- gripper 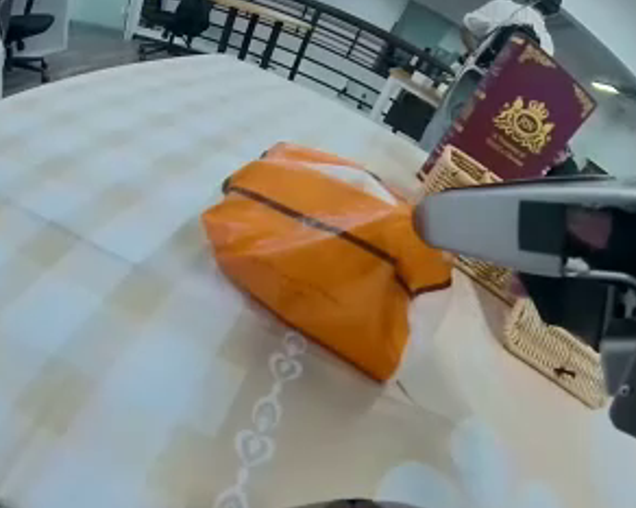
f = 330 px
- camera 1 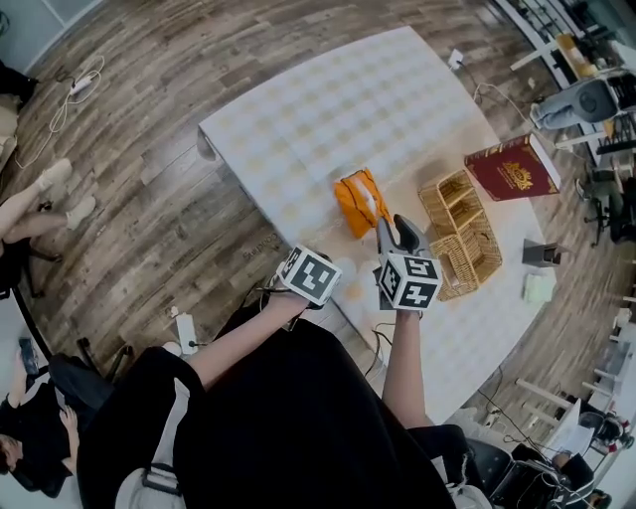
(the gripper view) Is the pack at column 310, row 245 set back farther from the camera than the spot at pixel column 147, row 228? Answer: No.
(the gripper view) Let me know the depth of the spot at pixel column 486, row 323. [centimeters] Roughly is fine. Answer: About 25 cm.
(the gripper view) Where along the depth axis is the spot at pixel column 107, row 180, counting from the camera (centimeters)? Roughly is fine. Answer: About 22 cm.
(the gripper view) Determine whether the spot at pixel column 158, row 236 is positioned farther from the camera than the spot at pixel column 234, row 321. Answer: Yes.
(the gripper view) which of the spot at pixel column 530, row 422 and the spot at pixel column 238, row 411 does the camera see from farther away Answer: The spot at pixel column 530, row 422.
